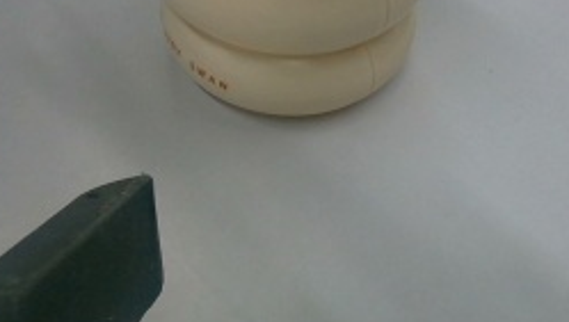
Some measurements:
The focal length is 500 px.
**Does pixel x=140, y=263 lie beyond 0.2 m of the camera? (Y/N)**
N

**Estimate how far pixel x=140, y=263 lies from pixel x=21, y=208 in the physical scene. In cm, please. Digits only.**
11.0

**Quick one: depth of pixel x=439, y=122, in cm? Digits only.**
19.6

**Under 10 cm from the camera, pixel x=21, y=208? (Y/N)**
N

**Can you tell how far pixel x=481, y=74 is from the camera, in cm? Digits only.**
21.1

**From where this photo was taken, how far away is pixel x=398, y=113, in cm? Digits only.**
19.9

